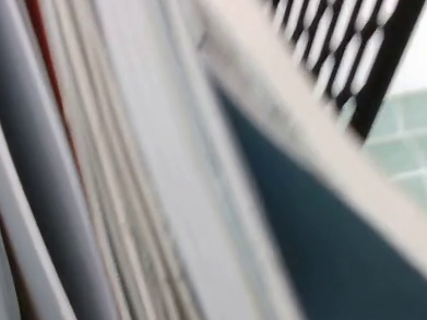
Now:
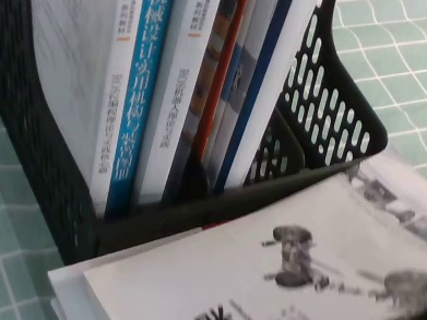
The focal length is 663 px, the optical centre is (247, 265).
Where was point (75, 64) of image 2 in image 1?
out of view
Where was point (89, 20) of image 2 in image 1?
out of view
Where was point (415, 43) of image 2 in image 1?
out of view
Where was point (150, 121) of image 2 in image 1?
out of view
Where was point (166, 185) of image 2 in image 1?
out of view
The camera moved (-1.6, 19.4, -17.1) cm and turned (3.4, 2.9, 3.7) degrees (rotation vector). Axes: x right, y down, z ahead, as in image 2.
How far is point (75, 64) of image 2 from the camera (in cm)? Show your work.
In image 1: out of view, so can't triangulate
Estimated depth ≈ 37.0 cm
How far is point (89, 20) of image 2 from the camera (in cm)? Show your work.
In image 1: out of view, so can't triangulate
Estimated depth ≈ 33.5 cm
